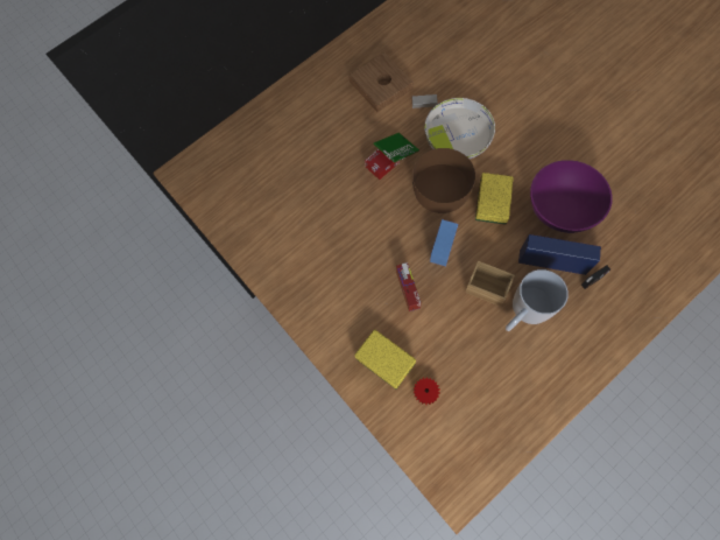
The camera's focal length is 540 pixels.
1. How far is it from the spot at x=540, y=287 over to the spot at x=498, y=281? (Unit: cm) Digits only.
7.4
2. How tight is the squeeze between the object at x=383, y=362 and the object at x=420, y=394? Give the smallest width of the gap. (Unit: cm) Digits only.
2.1
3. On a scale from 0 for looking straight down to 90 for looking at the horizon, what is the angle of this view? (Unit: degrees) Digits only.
20
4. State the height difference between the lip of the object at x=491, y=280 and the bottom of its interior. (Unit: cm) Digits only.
3.9
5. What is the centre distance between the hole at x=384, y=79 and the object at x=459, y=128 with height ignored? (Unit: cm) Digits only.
19.9
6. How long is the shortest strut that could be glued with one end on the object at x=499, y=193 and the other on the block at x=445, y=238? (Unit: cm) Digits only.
4.7
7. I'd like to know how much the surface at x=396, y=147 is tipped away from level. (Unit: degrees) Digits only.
28
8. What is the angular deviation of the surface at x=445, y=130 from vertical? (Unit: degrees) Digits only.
90
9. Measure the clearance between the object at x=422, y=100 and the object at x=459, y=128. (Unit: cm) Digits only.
1.3
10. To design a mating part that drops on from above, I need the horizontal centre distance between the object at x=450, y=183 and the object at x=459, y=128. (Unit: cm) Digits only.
13.1
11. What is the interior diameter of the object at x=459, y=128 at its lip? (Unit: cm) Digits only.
13.7
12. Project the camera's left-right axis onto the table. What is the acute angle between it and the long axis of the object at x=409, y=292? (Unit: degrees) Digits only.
74
